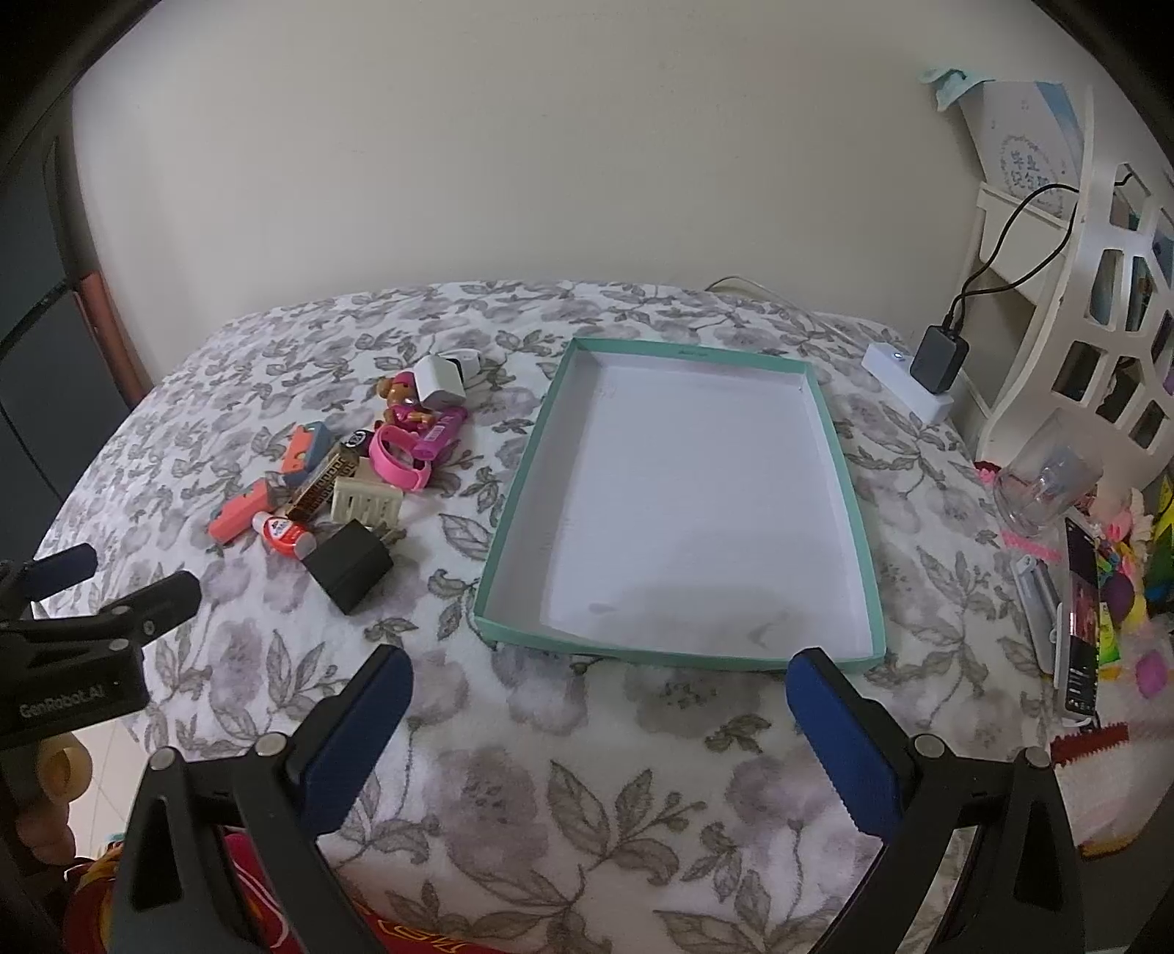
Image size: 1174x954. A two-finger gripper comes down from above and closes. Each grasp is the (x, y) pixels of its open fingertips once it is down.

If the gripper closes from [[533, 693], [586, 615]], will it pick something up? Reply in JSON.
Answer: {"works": true}

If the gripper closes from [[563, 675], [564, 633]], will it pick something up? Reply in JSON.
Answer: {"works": true}

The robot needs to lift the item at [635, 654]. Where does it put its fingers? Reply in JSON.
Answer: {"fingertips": [[630, 680], [635, 638]]}

